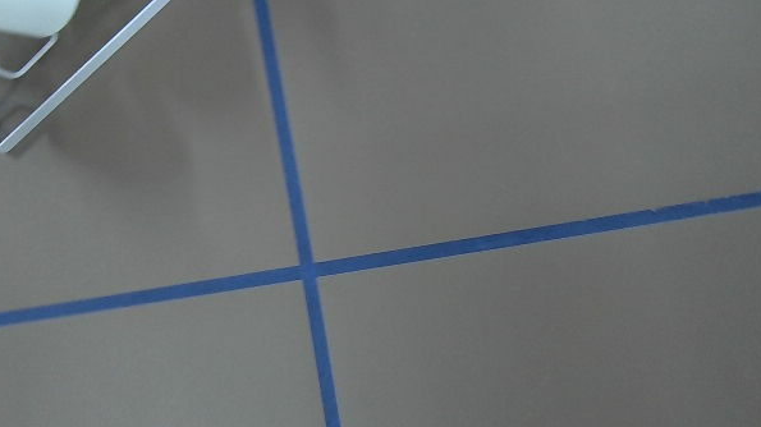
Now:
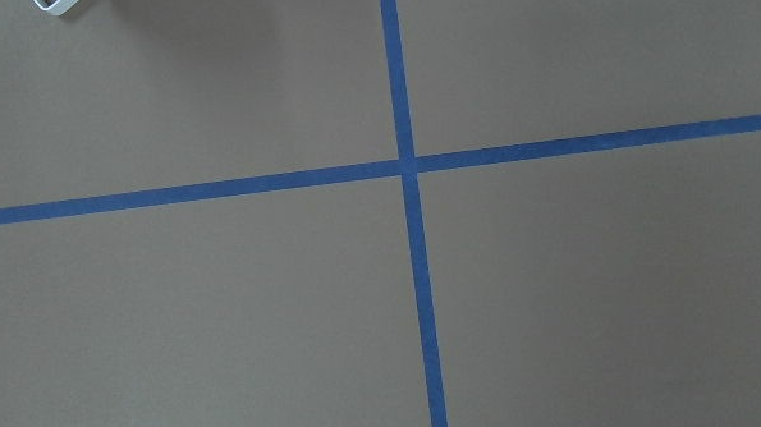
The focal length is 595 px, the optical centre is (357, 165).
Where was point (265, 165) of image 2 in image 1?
[183, 275]
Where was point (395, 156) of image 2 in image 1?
[297, 263]
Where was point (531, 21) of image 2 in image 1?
[411, 137]
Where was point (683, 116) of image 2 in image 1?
[554, 217]
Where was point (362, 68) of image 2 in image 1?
[264, 186]
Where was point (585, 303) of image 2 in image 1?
[474, 392]
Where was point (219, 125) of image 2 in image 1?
[143, 242]
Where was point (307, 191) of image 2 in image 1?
[221, 297]
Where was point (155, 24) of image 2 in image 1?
[86, 156]
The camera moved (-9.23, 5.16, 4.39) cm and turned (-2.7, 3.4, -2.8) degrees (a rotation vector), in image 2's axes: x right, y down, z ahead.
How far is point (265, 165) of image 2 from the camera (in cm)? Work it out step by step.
Same point in image 1: (183, 275)
Lens distortion: small
Without the rotation = (183, 275) rotated by (2.7, -3.4, 2.8) degrees = (141, 239)
Disparity in x = 141 - 265 = -124 px
Pixels from centre = 141 - 357 = -216 px
Depth = (focal length * move right - pixels from centre * move ahead) / disparity = (595 * (-9.23) - (-216) * 4.39) / (-124) = (-5491.85 - (-948.24)) / (-124) = -4543.61 / (-124) = 36.6 cm
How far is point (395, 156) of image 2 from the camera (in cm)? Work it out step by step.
Same point in image 1: (297, 263)
Lens distortion: small
Without the rotation = (297, 263) rotated by (2.7, -3.4, 2.8) degrees = (258, 231)
Disparity in x = 258 - 395 = -137 px
Pixels from centre = 258 - 357 = -99 px
Depth = (focal length * move right - pixels from centre * move ahead) / disparity = (595 * (-9.23) - (-99) * 4.39) / (-137) = (-5491.85 - (-434.61)) / (-137) = -5057.24 / (-137) = 36.9 cm
